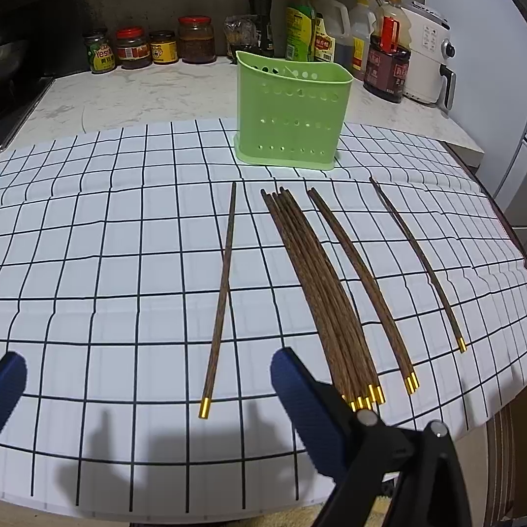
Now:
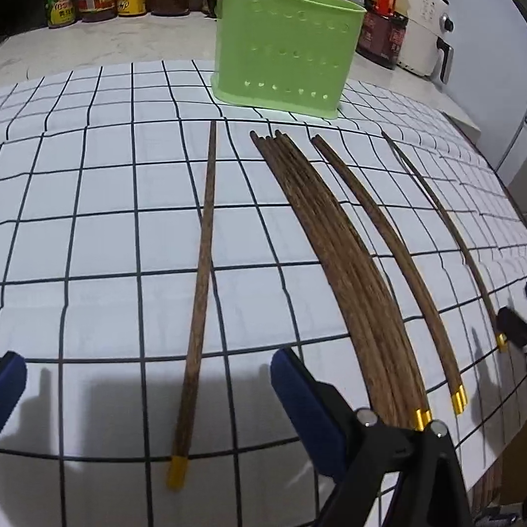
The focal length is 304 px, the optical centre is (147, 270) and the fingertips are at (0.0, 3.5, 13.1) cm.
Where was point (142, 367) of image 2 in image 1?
[185, 347]
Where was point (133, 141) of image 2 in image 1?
[177, 200]
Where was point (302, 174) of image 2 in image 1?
[295, 222]
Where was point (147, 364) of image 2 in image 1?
[188, 346]
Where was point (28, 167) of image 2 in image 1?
[103, 216]
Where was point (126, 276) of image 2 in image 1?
[175, 294]
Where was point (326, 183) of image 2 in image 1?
[313, 228]
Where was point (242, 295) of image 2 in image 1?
[247, 306]
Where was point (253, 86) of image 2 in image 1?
[265, 149]
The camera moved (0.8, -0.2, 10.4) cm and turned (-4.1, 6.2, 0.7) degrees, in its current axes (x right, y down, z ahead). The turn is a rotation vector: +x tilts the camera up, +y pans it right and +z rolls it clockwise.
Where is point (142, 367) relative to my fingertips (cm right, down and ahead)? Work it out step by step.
Match in image 1: (185, 347)
Lens distortion: small
With the camera's turn undone = (185, 347) rotated by (4.1, -6.2, -0.7) degrees = (152, 323)
Parallax in y = 323 - 367 = -44 px
Pixels from centre = 323 - 270 = 53 px
Depth = (focal length * move down - pixels from centre * move ahead) / parallax = (304 * (-0.2) - 53 * 10.4) / (-44) = (-60.8 - 551.2) / (-44) = -612 / (-44) = 13.9 cm
Right of the camera ~ -0.3 cm
Down from the camera ~ 4.6 cm
From the fingertips = (right, down, depth) - fingertips = (-0.3, 4.6, 13.9) - (0.0, 3.5, 13.1) = (-0.3, 1.1, 0.8) cm
Would closing now pinch that exact spot? maybe
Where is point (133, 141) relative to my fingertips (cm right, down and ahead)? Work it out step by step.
Match in image 1: (177, 200)
Lens distortion: too large to triangulate
Estimated depth ~ 22.6 cm
Right of the camera ~ -1.2 cm
Down from the camera ~ -10.3 cm
From the fingertips = (right, down, depth) - fingertips = (-1.2, -10.3, 22.6) - (0.0, 3.5, 13.1) = (-1.2, -13.8, 9.5) cm
Would closing now pinch that exact spot? no
